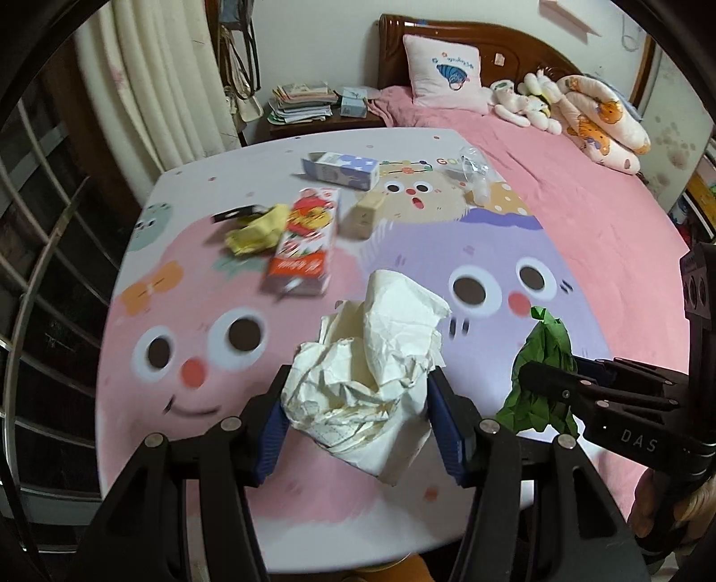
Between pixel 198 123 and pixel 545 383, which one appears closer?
pixel 545 383

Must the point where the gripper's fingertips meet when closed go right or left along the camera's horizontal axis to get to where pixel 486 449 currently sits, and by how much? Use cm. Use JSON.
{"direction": "right", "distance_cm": 3.8}

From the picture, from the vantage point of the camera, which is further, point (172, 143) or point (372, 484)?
point (172, 143)

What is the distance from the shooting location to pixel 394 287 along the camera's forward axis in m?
0.10

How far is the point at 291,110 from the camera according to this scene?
870mm

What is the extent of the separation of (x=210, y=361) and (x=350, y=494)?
184 millimetres

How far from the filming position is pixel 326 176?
0.38 meters

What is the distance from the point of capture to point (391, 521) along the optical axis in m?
0.18

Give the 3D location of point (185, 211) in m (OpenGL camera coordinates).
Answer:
(-0.275, 0.147, -0.364)

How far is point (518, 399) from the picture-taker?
0.16m

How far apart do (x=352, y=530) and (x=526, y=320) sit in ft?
0.92

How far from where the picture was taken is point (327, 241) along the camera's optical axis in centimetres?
27.3

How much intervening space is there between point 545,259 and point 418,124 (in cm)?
74.8

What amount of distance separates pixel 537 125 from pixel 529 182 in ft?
2.34

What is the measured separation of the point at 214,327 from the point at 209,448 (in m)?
0.23

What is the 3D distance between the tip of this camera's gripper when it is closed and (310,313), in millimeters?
155

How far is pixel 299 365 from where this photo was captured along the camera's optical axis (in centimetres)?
9.7

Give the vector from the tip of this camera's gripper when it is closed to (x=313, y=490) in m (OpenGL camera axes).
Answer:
(-0.036, -0.123, -0.061)

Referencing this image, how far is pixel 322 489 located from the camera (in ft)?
0.63

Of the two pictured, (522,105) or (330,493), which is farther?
(522,105)

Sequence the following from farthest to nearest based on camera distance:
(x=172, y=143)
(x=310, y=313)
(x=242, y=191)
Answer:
(x=172, y=143), (x=242, y=191), (x=310, y=313)

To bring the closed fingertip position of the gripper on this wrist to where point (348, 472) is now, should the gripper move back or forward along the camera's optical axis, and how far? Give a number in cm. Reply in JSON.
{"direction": "forward", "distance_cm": 7.0}

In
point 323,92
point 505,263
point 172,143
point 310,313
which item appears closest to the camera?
point 310,313

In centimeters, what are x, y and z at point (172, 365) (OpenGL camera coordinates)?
(-19.8, -6.7, -24.3)

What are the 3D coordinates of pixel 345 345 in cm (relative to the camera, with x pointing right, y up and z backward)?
(-0.4, -1.5, -9.7)

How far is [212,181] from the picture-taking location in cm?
40.2

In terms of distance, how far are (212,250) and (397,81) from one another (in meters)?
1.22
